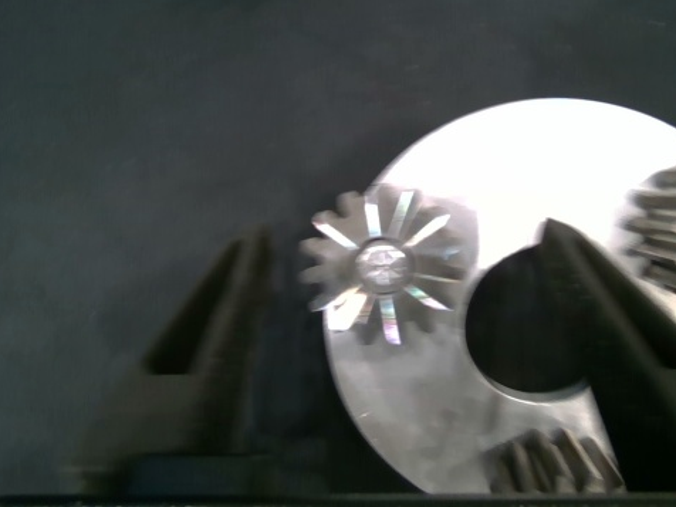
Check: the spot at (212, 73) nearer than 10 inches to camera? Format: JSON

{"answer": true}

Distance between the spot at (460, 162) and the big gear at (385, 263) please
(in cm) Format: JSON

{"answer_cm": 3.9}

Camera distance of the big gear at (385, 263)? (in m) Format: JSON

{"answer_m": 0.123}

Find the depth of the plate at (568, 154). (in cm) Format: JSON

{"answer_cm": 13.0}

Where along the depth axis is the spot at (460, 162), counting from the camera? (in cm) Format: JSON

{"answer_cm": 13.4}

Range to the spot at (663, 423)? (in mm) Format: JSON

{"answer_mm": 69}

